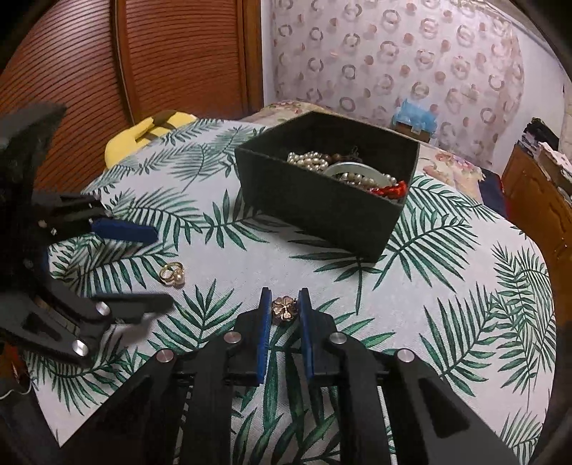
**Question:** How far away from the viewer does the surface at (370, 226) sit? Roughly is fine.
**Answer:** approximately 5 inches

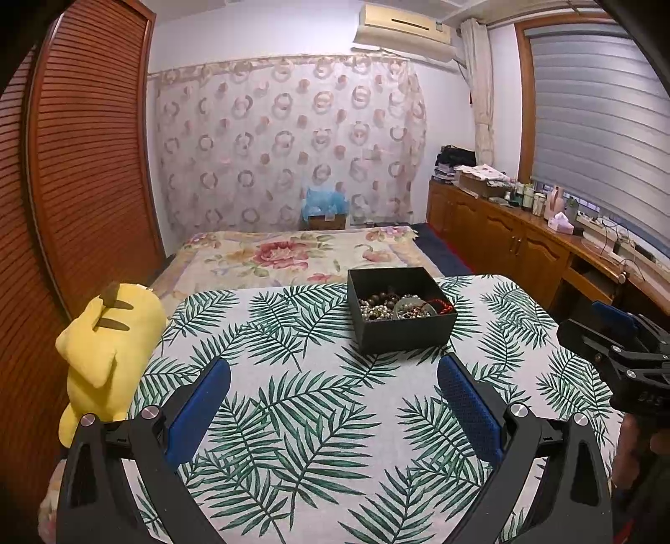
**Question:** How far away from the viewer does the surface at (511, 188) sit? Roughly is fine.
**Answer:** approximately 57 inches

